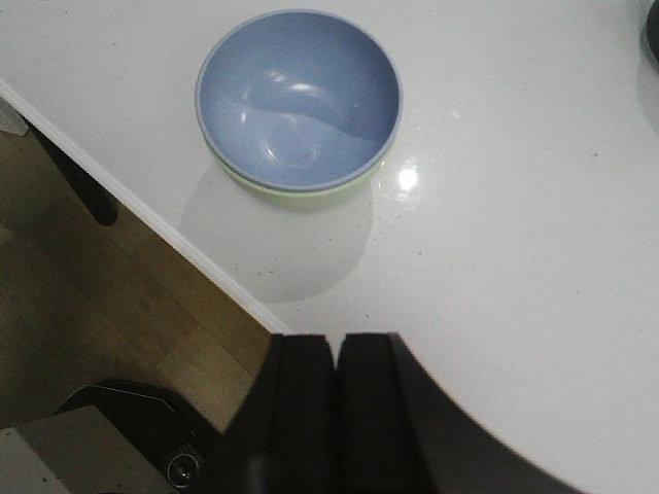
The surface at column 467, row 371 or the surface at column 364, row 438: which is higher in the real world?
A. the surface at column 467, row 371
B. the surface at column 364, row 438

B

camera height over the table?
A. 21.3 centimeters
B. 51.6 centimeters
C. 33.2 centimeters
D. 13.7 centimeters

C

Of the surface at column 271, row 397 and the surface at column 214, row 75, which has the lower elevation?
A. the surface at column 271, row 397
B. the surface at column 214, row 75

B

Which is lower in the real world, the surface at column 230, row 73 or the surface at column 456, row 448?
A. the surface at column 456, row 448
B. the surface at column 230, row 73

B

